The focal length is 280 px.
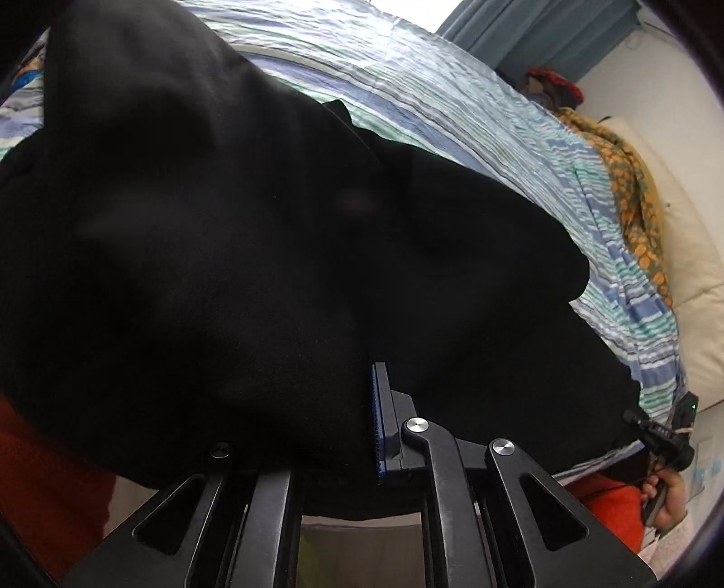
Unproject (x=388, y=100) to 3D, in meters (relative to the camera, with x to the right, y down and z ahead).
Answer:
(0.034, -0.247, 0.276)

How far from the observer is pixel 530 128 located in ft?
2.485

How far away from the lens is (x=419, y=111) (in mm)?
297

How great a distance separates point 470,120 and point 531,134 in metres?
0.575

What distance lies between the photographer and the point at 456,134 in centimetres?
31.9

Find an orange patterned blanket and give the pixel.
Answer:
(634, 181)

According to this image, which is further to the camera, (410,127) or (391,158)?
(410,127)

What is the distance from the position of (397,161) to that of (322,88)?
16.3 cm

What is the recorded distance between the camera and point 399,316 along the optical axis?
0.443 ft

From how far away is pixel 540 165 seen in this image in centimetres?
56.4

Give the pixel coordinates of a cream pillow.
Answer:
[692, 253]

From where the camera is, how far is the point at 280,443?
0.215ft

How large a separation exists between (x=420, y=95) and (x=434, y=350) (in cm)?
38.1

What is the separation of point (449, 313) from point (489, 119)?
24.63 inches

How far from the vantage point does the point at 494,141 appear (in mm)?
392

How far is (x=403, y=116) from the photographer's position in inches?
10.81

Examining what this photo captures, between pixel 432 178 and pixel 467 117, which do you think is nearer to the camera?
pixel 432 178

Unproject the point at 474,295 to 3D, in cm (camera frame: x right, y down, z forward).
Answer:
(6.8, -0.4, 15.5)

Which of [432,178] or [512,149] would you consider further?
[512,149]
